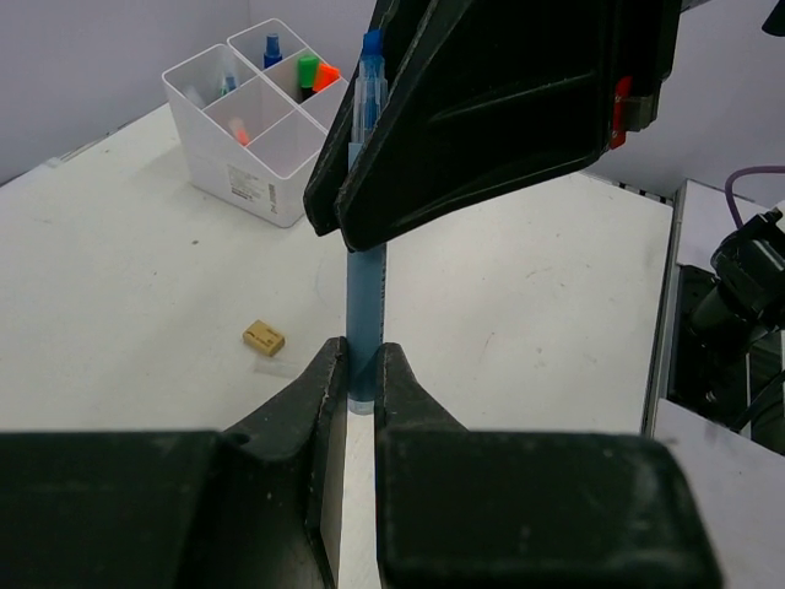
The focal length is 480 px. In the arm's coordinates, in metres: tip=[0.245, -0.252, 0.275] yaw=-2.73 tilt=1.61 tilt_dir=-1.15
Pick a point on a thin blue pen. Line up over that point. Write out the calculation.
Thin blue pen: pixel (366, 288)
Spot straight below the gripper: (365, 353)
Error right in the picture ≈ -0.002 m
Error up in the picture ≈ 0.006 m
Picture right, in the arm's axes = (cos(yaw), sin(yaw)) = (cos(-2.73), sin(-2.73)) = (-0.916, -0.400)
Picture up, in the arm's axes = (-sin(yaw), cos(yaw)) = (0.400, -0.916)
Move = error right × picture right + error up × picture up = -0.002 × (-0.916, -0.400) + 0.006 × (0.400, -0.916) = (0.004, -0.005) m
New position = tip + move = (0.245, -0.252) + (0.004, -0.005) = (0.249, -0.257) m
Length of the move = √(0.004² + (-0.005)²) = 0.006 m
Lined up before moving (within 0.02 m)? 0.006 < 0.02, so yes
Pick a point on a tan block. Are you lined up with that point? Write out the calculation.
Tan block: pixel (263, 338)
Spot straight below the gripper: (365, 353)
Error right in the picture ≈ -0.082 m
Error up in the picture ≈ 0.179 m
Picture right, in the arm's axes = (cos(yaw), sin(yaw)) = (cos(-2.73), sin(-2.73)) = (-0.916, -0.400)
Picture up, in the arm's axes = (-sin(yaw), cos(yaw)) = (0.400, -0.916)
Move = error right × picture right + error up × picture up = -0.082 × (-0.916, -0.400) + 0.179 × (0.400, -0.916) = (0.147, -0.131) m
New position = tip + move = (0.245, -0.252) + (0.147, -0.131) = (0.392, -0.383) m
Length of the move = √(0.147² + (-0.131)²) = 0.197 m
Lined up (within 0.02 m)? 0.197 ≥ 0.02, so no
